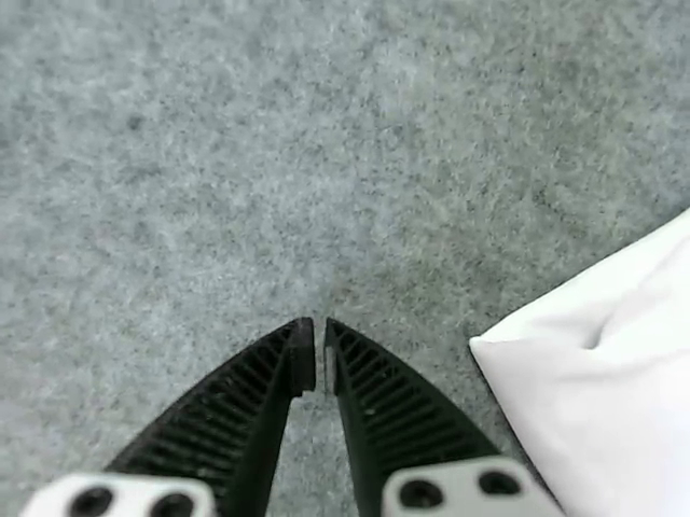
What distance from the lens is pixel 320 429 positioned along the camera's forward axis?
5.62 inches

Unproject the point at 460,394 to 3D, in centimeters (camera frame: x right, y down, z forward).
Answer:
(3.8, 4.2, 14.5)

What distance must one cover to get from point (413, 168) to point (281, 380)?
7.1 centimetres

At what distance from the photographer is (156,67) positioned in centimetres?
13.4

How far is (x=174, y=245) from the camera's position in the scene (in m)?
0.137

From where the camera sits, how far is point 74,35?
0.432ft

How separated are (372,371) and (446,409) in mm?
20

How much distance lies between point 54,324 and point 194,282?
0.039m

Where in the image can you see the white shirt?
(604,389)

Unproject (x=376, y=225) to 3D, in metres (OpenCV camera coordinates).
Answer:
(0.013, -0.008, 0.141)

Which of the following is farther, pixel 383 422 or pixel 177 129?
pixel 177 129

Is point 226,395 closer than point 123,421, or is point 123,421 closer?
point 226,395

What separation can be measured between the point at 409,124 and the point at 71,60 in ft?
0.307

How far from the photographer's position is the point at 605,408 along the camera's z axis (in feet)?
0.468

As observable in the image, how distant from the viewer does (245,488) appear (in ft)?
0.266

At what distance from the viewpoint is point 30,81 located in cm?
13.1

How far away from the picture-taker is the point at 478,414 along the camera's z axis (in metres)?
0.144
